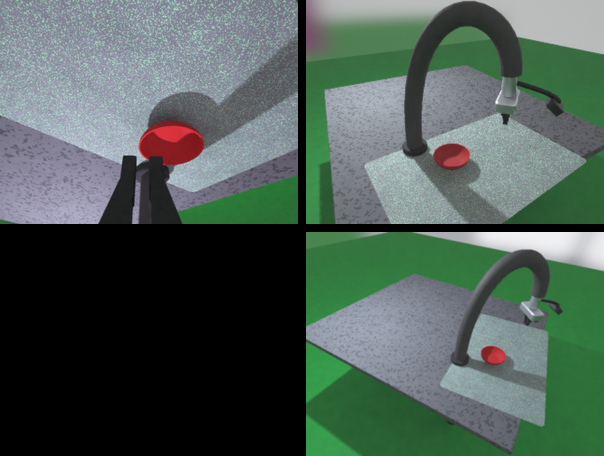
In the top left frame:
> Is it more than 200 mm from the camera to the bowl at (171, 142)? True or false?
True
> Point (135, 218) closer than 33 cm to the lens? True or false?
False
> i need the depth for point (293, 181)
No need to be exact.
174 cm
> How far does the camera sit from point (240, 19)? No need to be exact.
21 cm
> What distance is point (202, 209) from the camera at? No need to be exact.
231 cm
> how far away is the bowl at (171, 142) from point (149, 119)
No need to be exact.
8 cm
